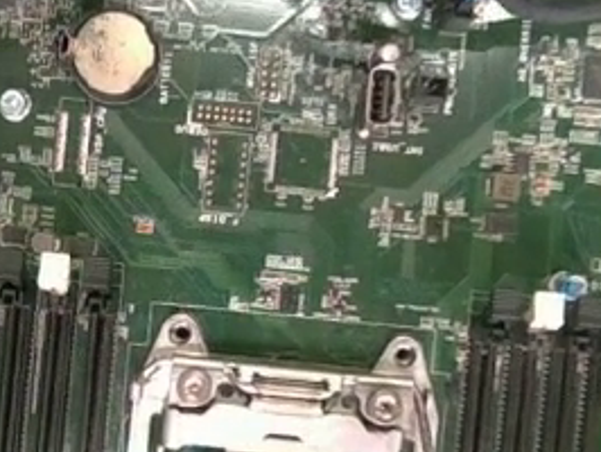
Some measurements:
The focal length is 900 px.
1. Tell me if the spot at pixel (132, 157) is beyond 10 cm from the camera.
yes
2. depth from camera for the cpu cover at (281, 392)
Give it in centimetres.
Maybe 21.5 cm.
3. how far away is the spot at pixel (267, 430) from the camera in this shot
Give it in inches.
8.4 in, roughly.
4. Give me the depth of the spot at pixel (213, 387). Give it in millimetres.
Close to 214 mm.
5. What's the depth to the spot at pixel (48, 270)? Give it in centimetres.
20.1 cm from the camera.
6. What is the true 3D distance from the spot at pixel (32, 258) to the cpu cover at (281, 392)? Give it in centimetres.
Around 6.7 cm, point to point.
